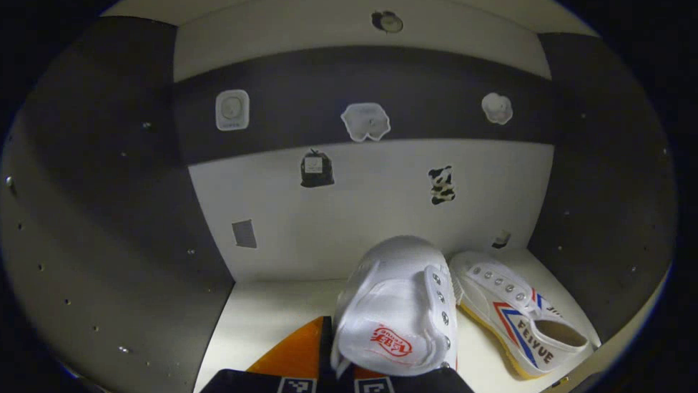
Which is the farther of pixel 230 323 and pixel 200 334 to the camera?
pixel 230 323

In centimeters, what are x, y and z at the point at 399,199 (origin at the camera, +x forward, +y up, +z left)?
(23.5, -0.3, -5.3)

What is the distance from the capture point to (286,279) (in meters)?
0.281

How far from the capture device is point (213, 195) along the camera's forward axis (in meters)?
0.225

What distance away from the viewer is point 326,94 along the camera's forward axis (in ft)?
0.618

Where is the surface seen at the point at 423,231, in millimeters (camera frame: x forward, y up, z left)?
(254, -45, -87)

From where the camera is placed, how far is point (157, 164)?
0.157 meters

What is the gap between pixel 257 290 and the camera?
276mm

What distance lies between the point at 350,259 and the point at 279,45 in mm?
279

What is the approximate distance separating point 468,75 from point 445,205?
165 mm

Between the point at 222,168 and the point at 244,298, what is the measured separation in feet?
0.647

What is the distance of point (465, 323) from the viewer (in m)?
0.201

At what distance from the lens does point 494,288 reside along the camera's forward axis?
0.188m

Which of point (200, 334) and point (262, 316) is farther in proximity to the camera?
point (262, 316)

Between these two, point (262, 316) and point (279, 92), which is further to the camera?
point (262, 316)

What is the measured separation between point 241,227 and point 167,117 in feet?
0.554

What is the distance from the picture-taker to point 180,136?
0.191 metres

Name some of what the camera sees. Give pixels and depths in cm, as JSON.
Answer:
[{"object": "shelf", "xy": [263, 311], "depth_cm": 23.8}]
